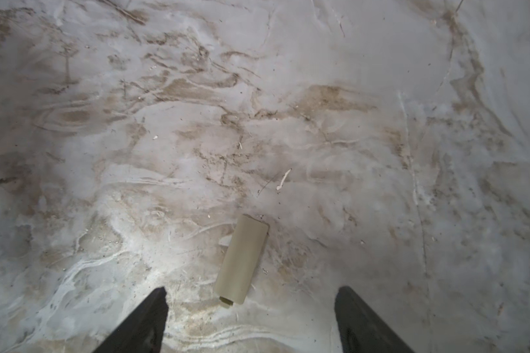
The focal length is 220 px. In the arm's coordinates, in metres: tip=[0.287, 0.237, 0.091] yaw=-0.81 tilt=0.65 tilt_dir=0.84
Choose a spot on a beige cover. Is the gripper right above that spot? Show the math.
Beige cover: pixel (242, 260)
Going straight down, the gripper lands at: (255, 263)
Error right in the image ≈ -0.010 m
Error up in the image ≈ 0.003 m
Image right, in the arm's axes = (cos(yaw), sin(yaw)) = (cos(-0.81), sin(-0.81)) = (0.689, -0.724)
Image up, in the arm's axes = (-sin(yaw), cos(yaw)) = (0.724, 0.689)
Move = error right × image right + error up × image up = -0.010 × (0.689, -0.724) + 0.003 × (0.724, 0.689) = (-0.005, 0.009) m
New position = tip + move = (0.287, 0.237) + (-0.005, 0.009) = (0.282, 0.246) m
Distance to move = √((-0.005)² + 0.009²) = 0.010 m
Lined up (within 0.02 m)? 0.010 < 0.02, so yes
